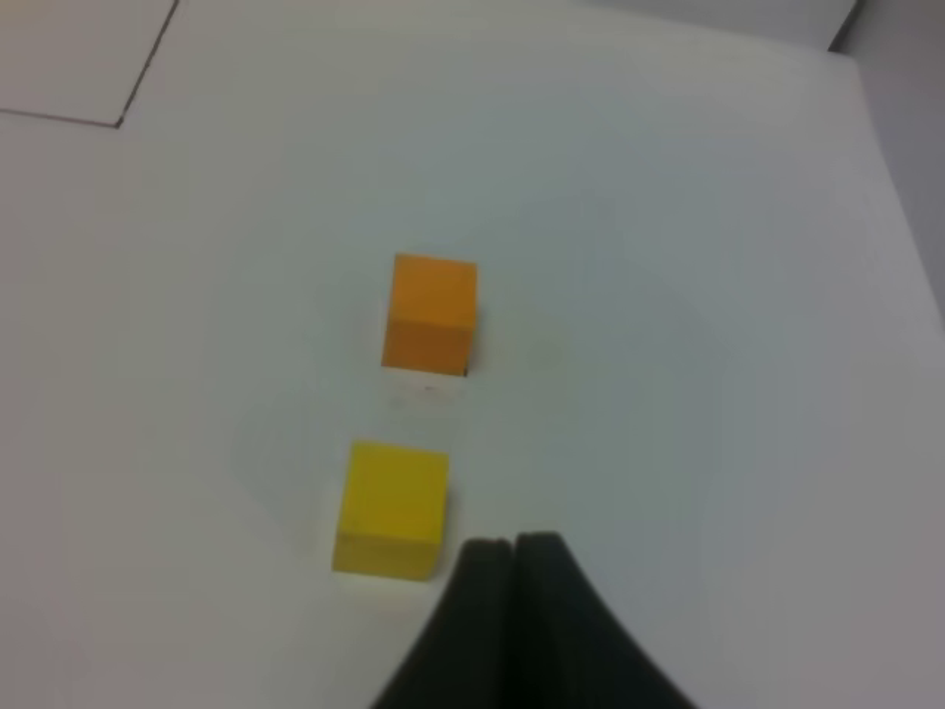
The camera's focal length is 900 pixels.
the yellow cube @ (392, 508) width estimate	1.6 in
distance the yellow cube @ (392, 508) to the orange cube @ (433, 313)	4.0 in
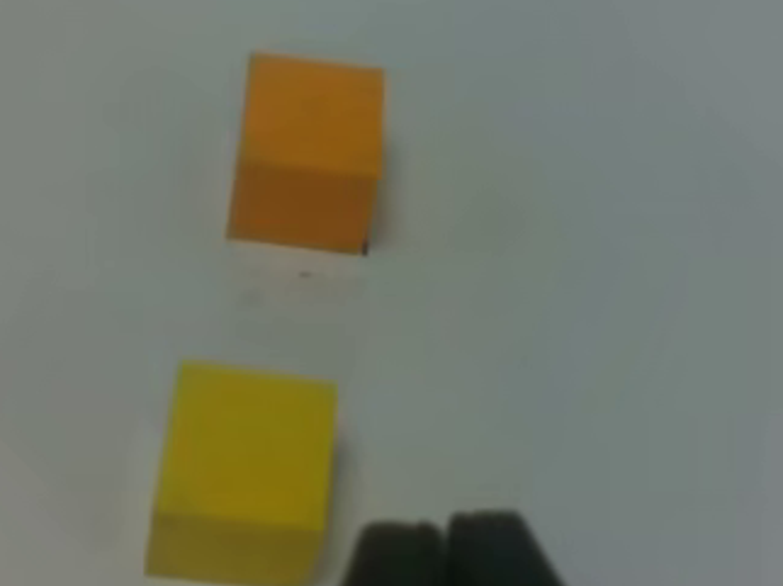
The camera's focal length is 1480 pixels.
distance the yellow cube @ (244, 470) to the orange cube @ (307, 147)	4.0 in
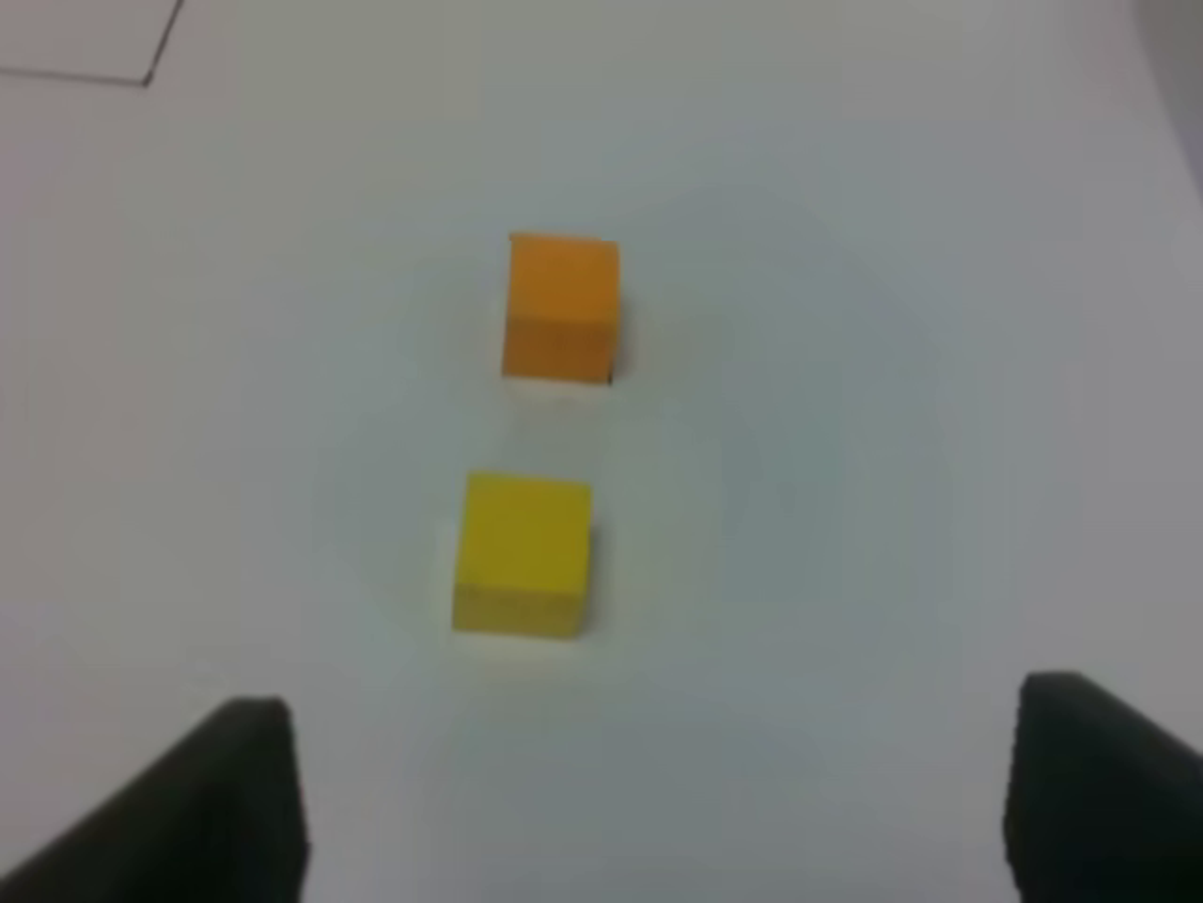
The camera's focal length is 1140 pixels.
distance the loose orange block @ (561, 305) to the loose yellow block @ (523, 552)	3.9 in
